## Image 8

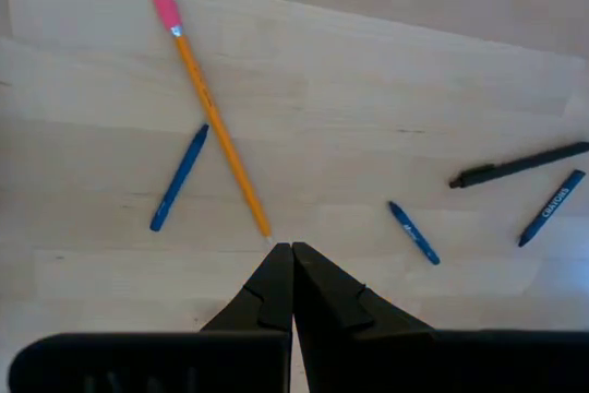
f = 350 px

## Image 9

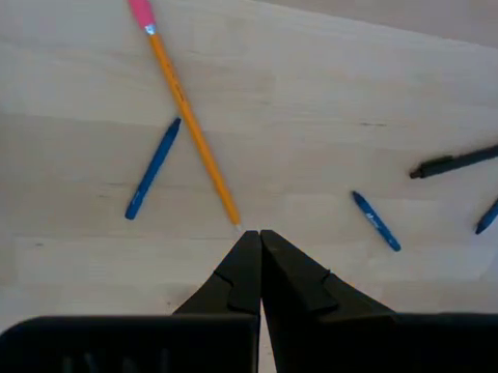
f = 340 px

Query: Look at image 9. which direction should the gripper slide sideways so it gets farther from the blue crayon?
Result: right
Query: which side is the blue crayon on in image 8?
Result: left
